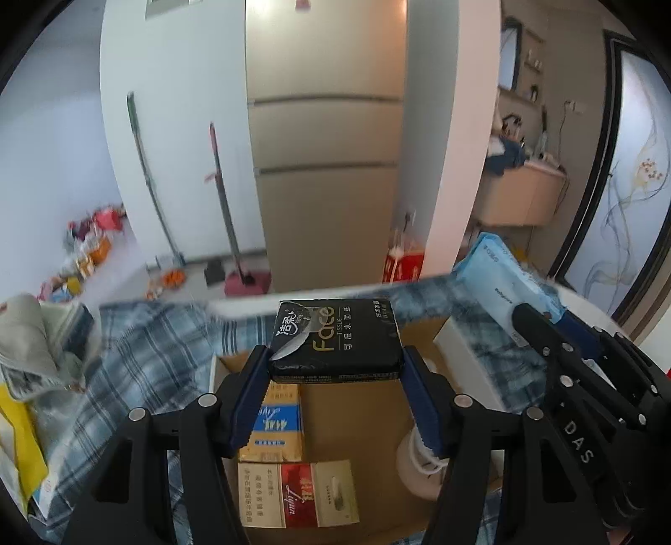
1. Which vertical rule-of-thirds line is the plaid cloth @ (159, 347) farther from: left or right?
right
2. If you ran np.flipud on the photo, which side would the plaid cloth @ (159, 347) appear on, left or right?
left
